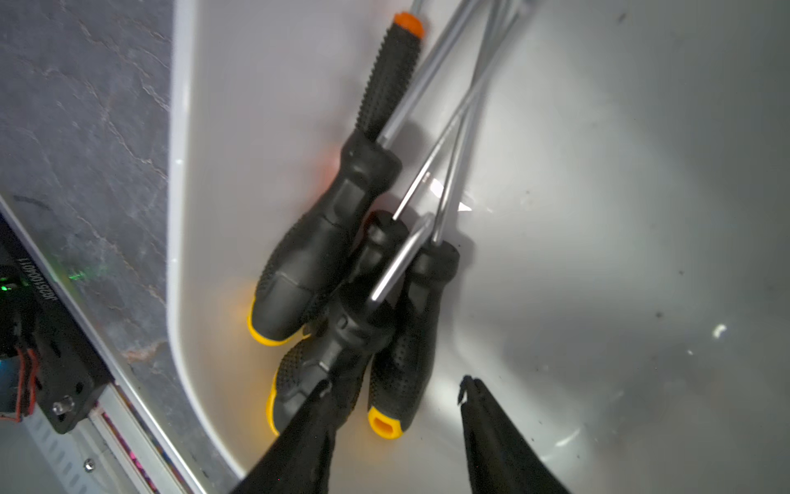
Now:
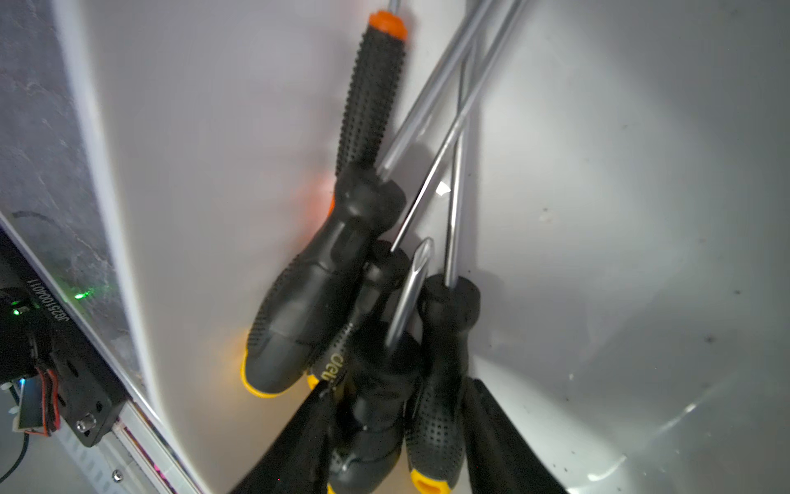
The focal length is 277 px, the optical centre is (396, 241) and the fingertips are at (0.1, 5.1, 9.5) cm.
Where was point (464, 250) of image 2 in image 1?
[451, 218]
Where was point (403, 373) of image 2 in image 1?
[379, 327]
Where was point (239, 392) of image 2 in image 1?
[242, 339]
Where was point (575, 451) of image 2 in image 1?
[541, 421]
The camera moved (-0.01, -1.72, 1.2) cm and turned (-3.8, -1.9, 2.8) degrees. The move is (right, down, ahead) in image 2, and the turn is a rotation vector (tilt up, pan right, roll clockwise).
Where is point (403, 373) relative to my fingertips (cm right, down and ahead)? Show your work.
Same point in image 1: (379, 327)
Lens distortion: small
Without the rotation = (379, 327) rotated by (3.8, 1.9, -2.8) degrees = (392, 308)
Shift in y = 308 - 373 = -65 px
Pixels from centre = 308 - 241 = 67 px
Depth = (focal length * move down - pixels from centre * move ahead) / shift = (277 * (-1.72) - 67 * 1.2) / (-65) = (-476.44 - 80.4) / (-65) = -556.84 / (-65) = 8.6 cm
Right of the camera ~ 0.2 cm
Down from the camera ~ 3.8 cm
From the fingertips = (right, down, depth) - fingertips = (0.2, 3.8, 8.6) - (0.1, 5.1, 9.5) = (0.1, -1.3, -0.9) cm
Would closing now pinch that exact spot? maybe
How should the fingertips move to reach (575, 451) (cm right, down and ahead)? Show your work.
Same point in image 1: (541, 421)
Lens distortion: small
Without the rotation = (541, 421) rotated by (3.8, 1.9, -2.8) degrees = (555, 392)
Shift in y = 392 - 451 = -59 px
Pixels from centre = 392 - 241 = 151 px
Depth = (focal length * move down - pixels from centre * move ahead) / shift = (277 * (-1.72) - 151 * 1.2) / (-59) = (-476.44 - 181.2) / (-59) = -657.64 / (-59) = 11.1 cm
Right of the camera ~ 7.2 cm
Down from the camera ~ 7.9 cm
From the fingertips = (right, down, depth) - fingertips = (7.2, 7.9, 11.1) - (0.1, 5.1, 9.5) = (7.1, 2.8, 1.6) cm
Would closing now pinch that exact spot? no
